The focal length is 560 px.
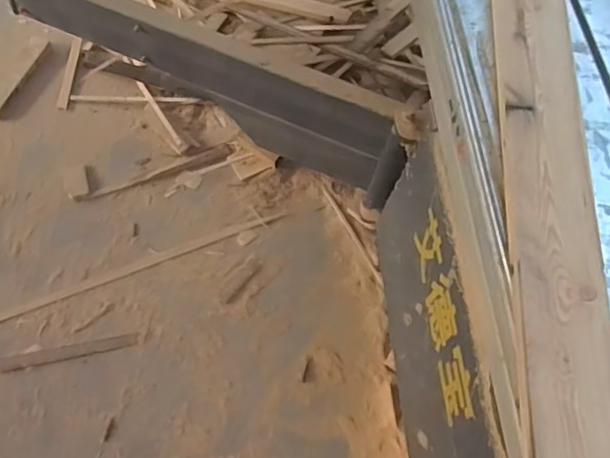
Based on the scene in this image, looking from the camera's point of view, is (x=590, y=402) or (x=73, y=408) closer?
(x=590, y=402)

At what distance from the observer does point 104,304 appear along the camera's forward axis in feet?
5.09

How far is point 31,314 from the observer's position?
4.939 ft

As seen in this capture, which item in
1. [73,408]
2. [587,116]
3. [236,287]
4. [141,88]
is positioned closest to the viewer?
[587,116]

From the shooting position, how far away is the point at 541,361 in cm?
74.0

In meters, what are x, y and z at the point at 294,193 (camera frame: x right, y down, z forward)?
(-0.036, -0.116, 1.799)

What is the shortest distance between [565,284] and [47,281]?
1.34m

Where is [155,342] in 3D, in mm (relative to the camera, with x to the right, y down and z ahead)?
(-414, 313, 1524)

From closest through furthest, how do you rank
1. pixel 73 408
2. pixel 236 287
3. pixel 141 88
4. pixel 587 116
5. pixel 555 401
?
pixel 555 401 < pixel 587 116 < pixel 73 408 < pixel 236 287 < pixel 141 88

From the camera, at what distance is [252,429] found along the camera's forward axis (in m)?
1.47

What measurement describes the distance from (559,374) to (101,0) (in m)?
1.45

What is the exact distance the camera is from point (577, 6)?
112.6cm

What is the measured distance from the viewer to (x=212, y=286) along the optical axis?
1605 millimetres

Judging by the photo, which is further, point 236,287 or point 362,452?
point 236,287

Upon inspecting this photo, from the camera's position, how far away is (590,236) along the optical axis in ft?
2.73

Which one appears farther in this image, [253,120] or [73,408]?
[253,120]

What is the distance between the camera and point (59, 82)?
1829mm

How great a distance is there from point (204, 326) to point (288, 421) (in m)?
0.34

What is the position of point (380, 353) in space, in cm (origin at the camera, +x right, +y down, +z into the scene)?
(21.5, 35.3, 159.2)

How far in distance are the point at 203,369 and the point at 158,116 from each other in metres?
0.85

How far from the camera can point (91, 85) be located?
1.83 meters

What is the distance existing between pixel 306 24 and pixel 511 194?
1.30 meters

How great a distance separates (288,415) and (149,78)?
3.933 feet
